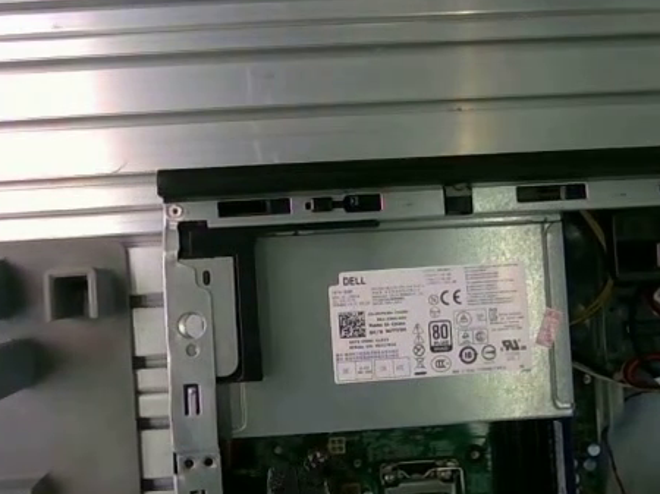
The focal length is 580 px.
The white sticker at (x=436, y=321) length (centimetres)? It measures roughly 7.6 centimeters.
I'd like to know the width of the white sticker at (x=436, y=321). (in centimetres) I'd say 4.1 centimeters.
